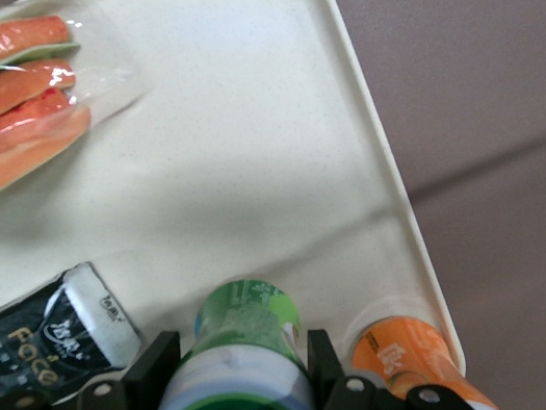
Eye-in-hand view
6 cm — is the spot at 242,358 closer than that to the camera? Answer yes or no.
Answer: No
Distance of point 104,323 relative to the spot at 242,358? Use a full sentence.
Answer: A straight line from the spot at 242,358 to point 104,323 would be 10.4 cm long.
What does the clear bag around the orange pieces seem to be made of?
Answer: Thin, transparent plastic.
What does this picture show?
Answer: It shows a pale tray holding a clear bag of orange pieces, a dark packet, a green and white container and an orange container, with your gripper at the bottom edge.
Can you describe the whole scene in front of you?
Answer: You are looking down at an off-white tray resting on a brownish-grey surface. A clear bag of orange pieces is at the upper left, and a black and white packet with gold lettering is at the lower left. Along the bottom are a green and white container and an orange one, with dark gripper parts at the edge.
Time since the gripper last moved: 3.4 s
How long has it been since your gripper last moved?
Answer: 3.4 seconds.
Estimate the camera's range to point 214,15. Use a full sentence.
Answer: Point 214,15 has a depth from the camera of 17.9 cm.
